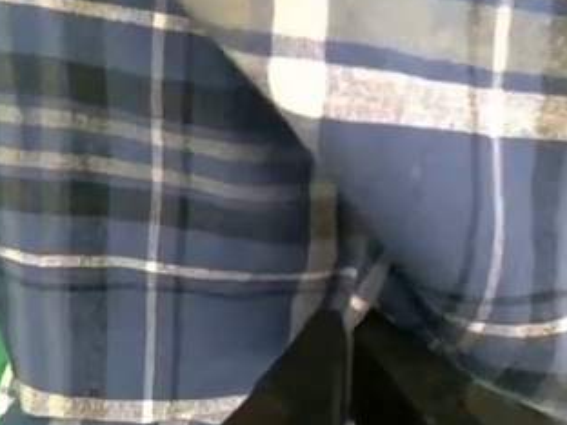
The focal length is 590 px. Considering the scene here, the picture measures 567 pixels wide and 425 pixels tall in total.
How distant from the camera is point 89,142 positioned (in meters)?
0.099

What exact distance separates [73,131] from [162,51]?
20 mm

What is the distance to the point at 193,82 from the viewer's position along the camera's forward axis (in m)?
0.097

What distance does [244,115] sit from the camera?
0.098 meters

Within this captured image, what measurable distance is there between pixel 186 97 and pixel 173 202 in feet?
0.061

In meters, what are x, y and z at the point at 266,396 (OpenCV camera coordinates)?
(-0.002, 0.022, 0.069)

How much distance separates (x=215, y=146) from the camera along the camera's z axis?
100 millimetres

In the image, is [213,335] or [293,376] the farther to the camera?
[213,335]

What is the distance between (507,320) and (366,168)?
0.032m

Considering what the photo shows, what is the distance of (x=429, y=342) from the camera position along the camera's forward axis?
0.090m

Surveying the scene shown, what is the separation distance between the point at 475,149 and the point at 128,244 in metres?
0.061

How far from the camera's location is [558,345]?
0.087 metres

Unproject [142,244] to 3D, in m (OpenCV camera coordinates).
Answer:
(-0.025, 0.006, 0.105)

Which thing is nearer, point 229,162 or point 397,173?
point 397,173

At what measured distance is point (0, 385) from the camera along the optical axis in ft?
0.558

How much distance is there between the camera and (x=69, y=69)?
3.74 inches
